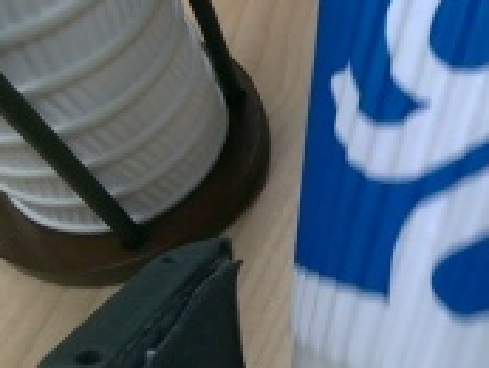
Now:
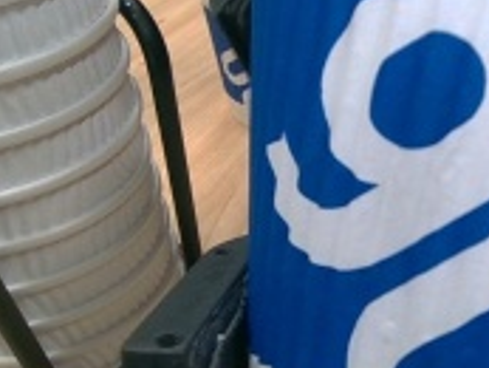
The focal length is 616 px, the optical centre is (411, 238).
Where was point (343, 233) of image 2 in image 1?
moved
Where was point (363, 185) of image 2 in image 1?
moved
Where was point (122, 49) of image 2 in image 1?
out of view
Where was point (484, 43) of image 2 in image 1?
moved
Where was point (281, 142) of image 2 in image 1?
moved
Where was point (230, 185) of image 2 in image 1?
out of view
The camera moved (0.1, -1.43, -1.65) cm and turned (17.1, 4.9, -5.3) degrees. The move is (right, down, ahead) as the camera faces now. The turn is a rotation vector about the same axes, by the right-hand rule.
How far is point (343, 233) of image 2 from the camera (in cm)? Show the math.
Match in image 1: it moved, so can't triangulate
Depth by eye ≈ 6.0 cm
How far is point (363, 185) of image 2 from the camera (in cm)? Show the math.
Match in image 1: it moved, so can't triangulate
Depth by eye ≈ 5.8 cm
